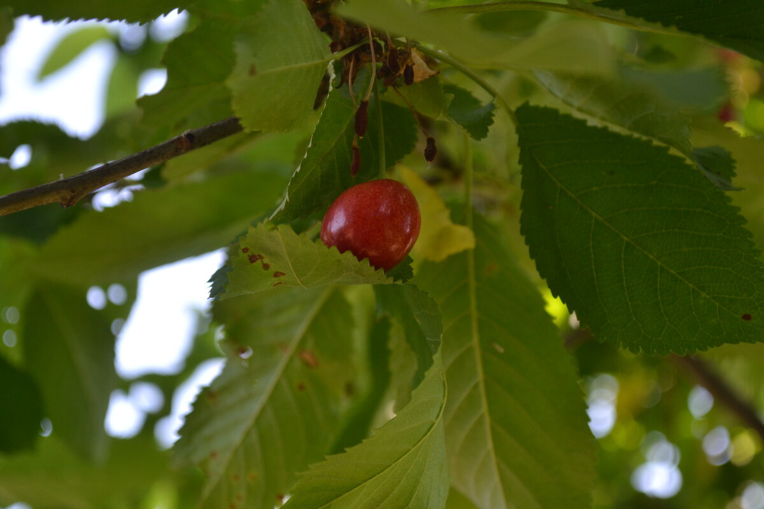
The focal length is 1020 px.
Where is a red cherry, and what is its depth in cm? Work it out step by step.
Location: (374, 222)
Opposite edges: (321, 226), (421, 219)
Span in pixels = sqrt((421 - 321)^2 + (226 - 219)^2) = 100 px
Physical span: about 2.0 cm
Distance = focal length * physical span / span in pixels = 1020 * 2.0 / 100 = 20.4 cm
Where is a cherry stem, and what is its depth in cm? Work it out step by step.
Location: (381, 130)
Opposite edges: (375, 80), (383, 178)
Span in pixels = sqrt((383 - 375)^2 + (178 - 80)^2) = 98 px
Physical span: about 2.2 cm
Distance = focal length * physical span / span in pixels = 1020 * 2.2 / 98 = 22.9 cm
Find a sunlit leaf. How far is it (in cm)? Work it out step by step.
Location: (293, 263)
Opposite edges: (232, 259), (393, 279)
Span in pixels = sqrt((393 - 232)^2 + (279 - 259)^2) = 162 px
Physical span: about 3.0 cm
Distance = focal length * physical span / span in pixels = 1020 * 3.0 / 162 = 18.9 cm
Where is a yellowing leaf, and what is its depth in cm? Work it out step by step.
Location: (435, 222)
Opposite edges: (404, 167), (451, 254)
Span in pixels = sqrt((451 - 404)^2 + (254 - 167)^2) = 99 px
Physical span: about 2.5 cm
Distance = focal length * physical span / span in pixels = 1020 * 2.5 / 99 = 25.8 cm
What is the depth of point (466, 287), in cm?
26.3
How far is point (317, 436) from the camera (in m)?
0.282
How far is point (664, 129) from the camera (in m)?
0.224
